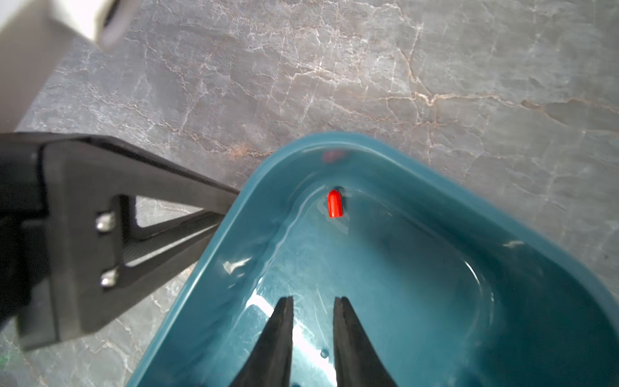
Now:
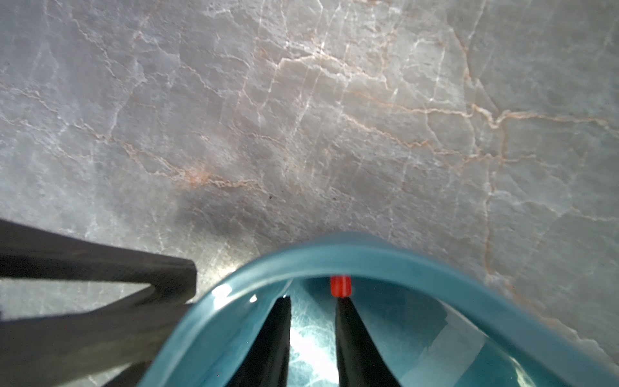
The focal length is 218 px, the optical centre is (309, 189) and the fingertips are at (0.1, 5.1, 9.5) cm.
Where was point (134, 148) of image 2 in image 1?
[198, 136]
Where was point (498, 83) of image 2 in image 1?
[430, 78]
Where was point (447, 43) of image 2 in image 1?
[397, 57]
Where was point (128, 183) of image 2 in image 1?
[192, 159]
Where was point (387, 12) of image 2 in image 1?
[359, 42]
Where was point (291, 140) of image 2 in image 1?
[302, 123]
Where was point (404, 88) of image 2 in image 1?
[372, 85]
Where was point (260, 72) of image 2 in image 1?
[281, 82]
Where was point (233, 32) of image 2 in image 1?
[264, 60]
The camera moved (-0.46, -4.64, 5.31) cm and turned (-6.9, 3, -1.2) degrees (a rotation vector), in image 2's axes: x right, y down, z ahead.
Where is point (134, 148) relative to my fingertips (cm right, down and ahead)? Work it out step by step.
In image 1: (198, 136)
Lens distortion: small
Without the rotation = (198, 136) rotated by (6.9, -3, 1.2) degrees = (180, 103)
Shift in x = 180 - 134 = 46 px
Pixels from centre = 180 - 309 = -129 px
Depth = (focal length * move right - pixels from centre * move ahead) / shift = (218 * (-0.46) - (-129) * 5.31) / 46 = (-100.28 - (-684.99)) / 46 = 584.71 / 46 = 12.7 cm
Right of the camera: about -10.3 cm
Down from the camera: about -2.2 cm
Offset = (right, down, depth) - fingertips = (-10.3, -2.2, 12.7) - (0.1, 5.1, 9.5) = (-10.4, -7.3, 3.2) cm
Between the fingers? no
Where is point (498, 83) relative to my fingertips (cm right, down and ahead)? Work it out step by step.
In image 1: (430, 78)
Lens distortion: small
Without the rotation = (430, 78) rotated by (6.9, -3, 1.2) degrees = (426, 49)
Shift in x = 426 - 498 = -72 px
Pixels from centre = 426 - 309 = 117 px
Depth = (focal length * move right - pixels from centre * move ahead) / shift = (218 * (-0.46) - 117 * 5.31) / (-72) = (-100.28 - 621.27) / (-72) = -721.55 / (-72) = 10.0 cm
Right of the camera: about 8.7 cm
Down from the camera: about -4.5 cm
Offset = (right, down, depth) - fingertips = (8.7, -4.5, 10.0) - (0.1, 5.1, 9.5) = (8.6, -9.6, 0.5) cm
Between the fingers? no
